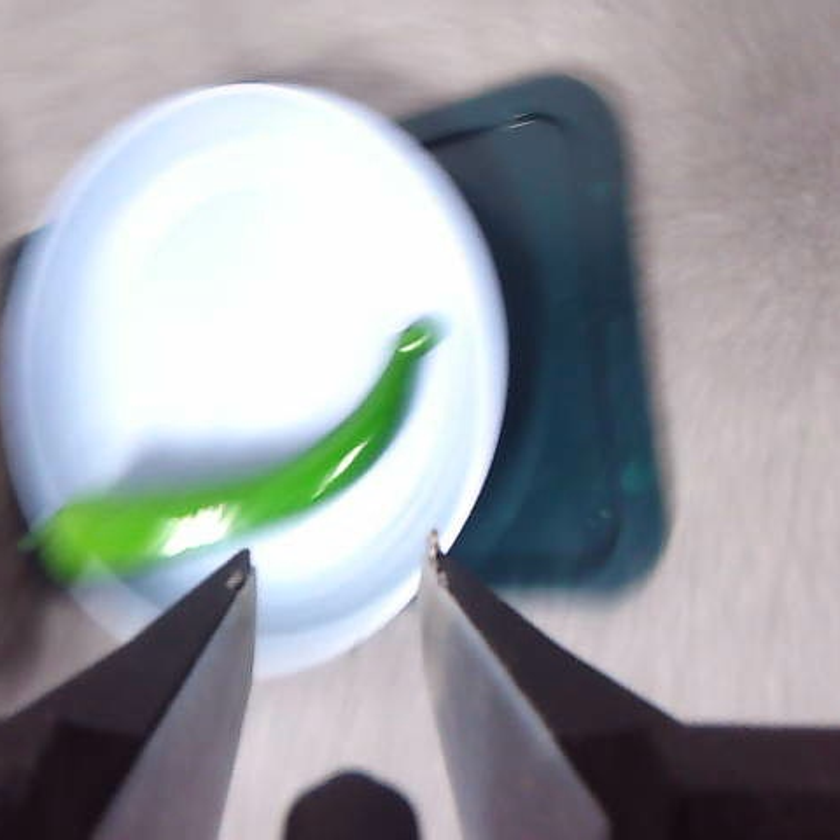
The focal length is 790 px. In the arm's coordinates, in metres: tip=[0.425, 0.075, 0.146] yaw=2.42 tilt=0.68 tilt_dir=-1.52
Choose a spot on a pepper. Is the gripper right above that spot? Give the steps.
Pepper: at (105, 534)
Where the gripper would land: (544, 538)
Error right in the picture ~ -0.145 m
Error up in the picture ~ -0.002 m
Picture right, in the arm's axes = (cos(yaw), sin(yaw)) = (cos(2.42), sin(2.42)) = (-0.751, 0.661)
Picture up, in the arm's axes = (-sin(yaw), cos(yaw)) = (-0.661, -0.751)
Move = error right * picture right + error up * picture up = -0.145 * (-0.751, 0.661) + (-0.002) * (-0.661, -0.751) = (0.110, -0.094) m
New position = tip + move = (0.425, 0.075) + (0.110, -0.094) = (0.535, -0.019) m
Distance to move = sqrt(0.110**2 + (-0.094)**2) = 0.145 m
Lined up (within 0.02 m)? 0.145 >= 0.02, so no
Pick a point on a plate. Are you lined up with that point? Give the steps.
Plate: at (223, 279)
Where the gripper would land: (544, 538)
Error right in the picture ~ -0.116 m
Error up in the picture ~ 0.094 m
Picture right, in the arm's axes = (cos(yaw), sin(yaw)) = (cos(2.42), sin(2.42)) = (-0.751, 0.661)
Picture up, in the arm's axes = (-sin(yaw), cos(yaw)) = (-0.661, -0.751)
Move = error right * picture right + error up * picture up = -0.116 * (-0.751, 0.661) + 0.094 * (-0.661, -0.751) = (0.025, -0.147) m
New position = tip + move = (0.425, 0.075) + (0.025, -0.147) = (0.450, -0.072) m
Distance to move = sqrt(0.025**2 + (-0.147)**2) = 0.149 m
Lined up (within 0.02 m)? 0.149 >= 0.02, so no
